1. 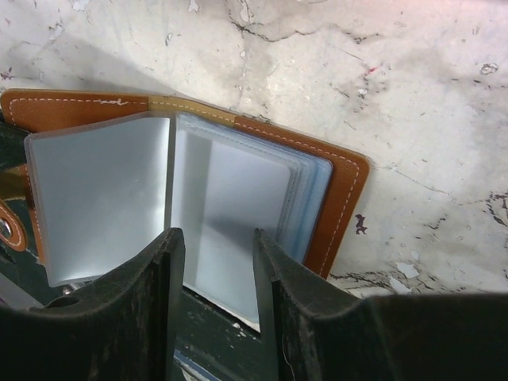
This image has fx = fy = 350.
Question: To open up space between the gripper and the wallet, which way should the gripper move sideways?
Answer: right

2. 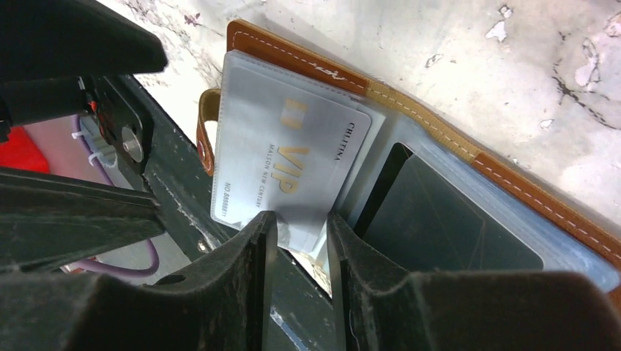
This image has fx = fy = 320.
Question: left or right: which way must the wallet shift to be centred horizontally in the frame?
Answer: left

